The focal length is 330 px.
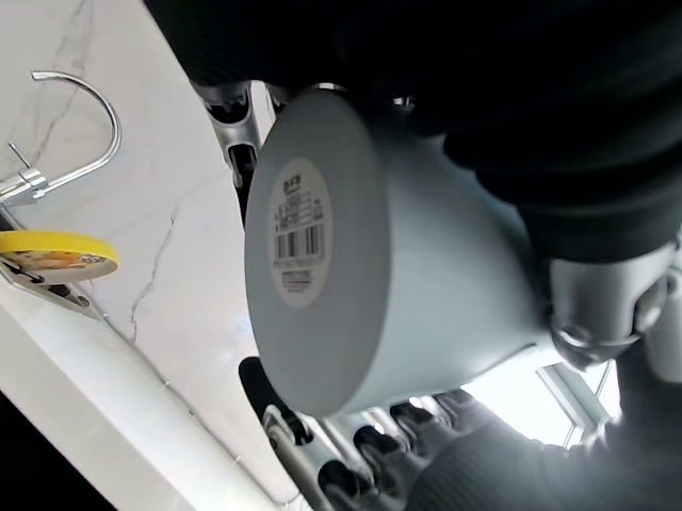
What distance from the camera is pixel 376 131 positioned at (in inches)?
2.56

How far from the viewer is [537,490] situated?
3.66 inches

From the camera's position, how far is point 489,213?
0.07 meters

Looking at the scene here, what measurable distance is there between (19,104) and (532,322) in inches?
33.36

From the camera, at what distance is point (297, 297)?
0.09m

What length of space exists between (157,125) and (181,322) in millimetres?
392

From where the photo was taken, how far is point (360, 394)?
0.233 ft

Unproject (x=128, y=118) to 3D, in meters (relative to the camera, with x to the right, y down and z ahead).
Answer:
(-0.416, -0.299, 0.633)

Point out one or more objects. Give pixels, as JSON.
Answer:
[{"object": "mug", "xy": [425, 266]}]

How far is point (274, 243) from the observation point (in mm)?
95

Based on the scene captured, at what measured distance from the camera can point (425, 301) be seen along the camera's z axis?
2.63 inches

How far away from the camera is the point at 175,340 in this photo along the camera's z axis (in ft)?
2.24

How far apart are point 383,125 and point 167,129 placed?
74.2cm

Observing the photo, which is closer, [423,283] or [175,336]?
[423,283]

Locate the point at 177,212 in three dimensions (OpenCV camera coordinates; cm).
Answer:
(-34.3, -12.8, 67.3)

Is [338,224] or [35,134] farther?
[35,134]

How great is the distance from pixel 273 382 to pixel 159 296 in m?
0.67
